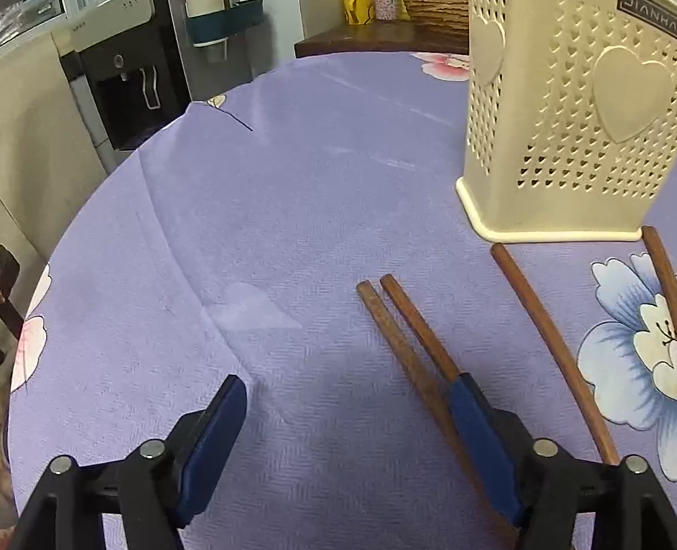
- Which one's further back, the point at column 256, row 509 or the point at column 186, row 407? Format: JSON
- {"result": "point at column 186, row 407"}
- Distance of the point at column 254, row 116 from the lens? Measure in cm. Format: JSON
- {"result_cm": 31.1}
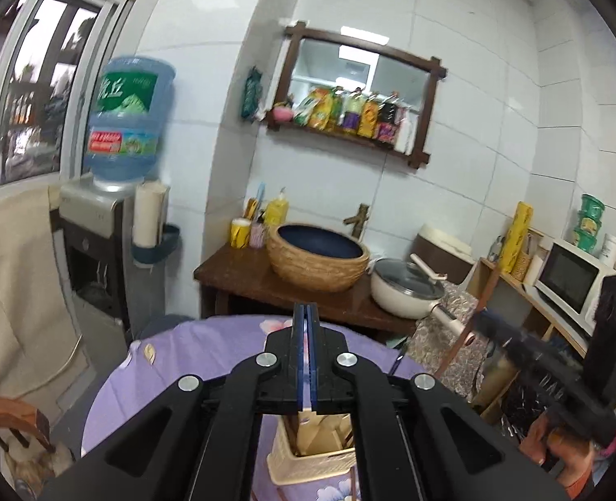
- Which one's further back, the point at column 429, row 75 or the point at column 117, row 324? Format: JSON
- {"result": "point at column 429, row 75"}
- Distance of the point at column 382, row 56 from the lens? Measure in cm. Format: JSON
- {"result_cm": 86.5}
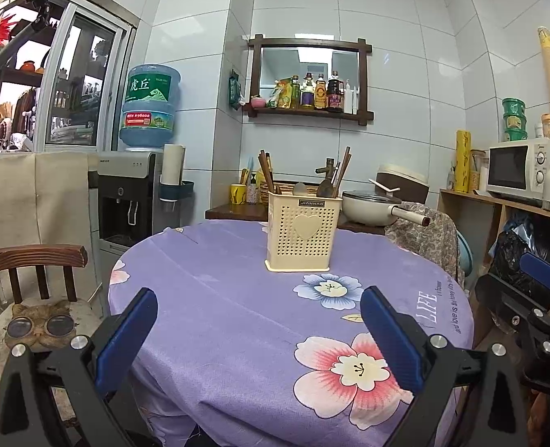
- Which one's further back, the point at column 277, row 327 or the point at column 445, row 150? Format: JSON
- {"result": "point at column 445, row 150"}
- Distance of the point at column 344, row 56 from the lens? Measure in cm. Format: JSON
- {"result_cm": 126.5}
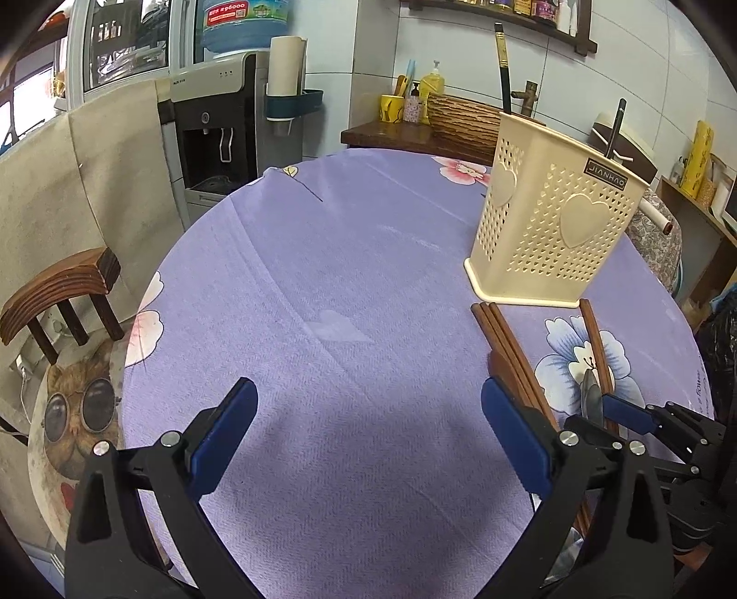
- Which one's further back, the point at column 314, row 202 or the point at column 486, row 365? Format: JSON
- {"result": "point at column 314, row 202"}
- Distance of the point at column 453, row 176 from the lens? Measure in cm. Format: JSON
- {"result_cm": 45.5}
